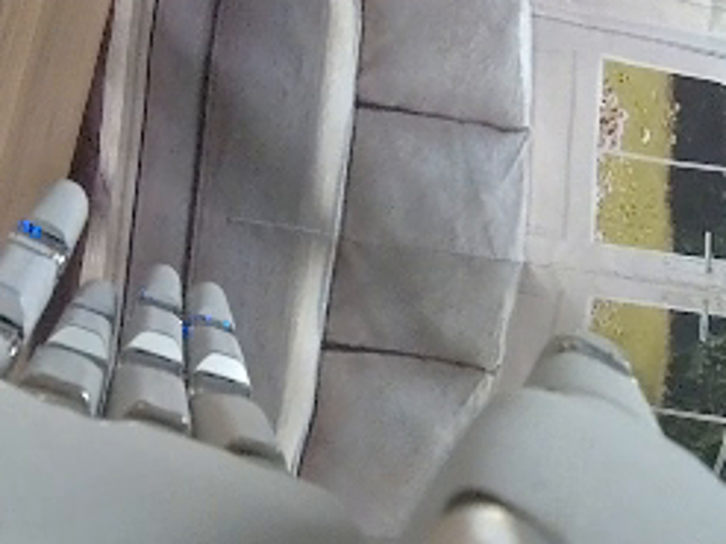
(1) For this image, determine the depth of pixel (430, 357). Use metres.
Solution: ~0.585 m.
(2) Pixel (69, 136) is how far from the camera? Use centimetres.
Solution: ~45.9 cm.
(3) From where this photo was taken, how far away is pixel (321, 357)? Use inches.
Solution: ~22.5 in.
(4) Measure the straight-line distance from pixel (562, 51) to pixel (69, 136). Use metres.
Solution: ~0.420 m.
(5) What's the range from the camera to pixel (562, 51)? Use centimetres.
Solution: ~59.8 cm.
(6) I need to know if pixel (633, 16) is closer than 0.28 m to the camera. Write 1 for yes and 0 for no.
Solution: 0
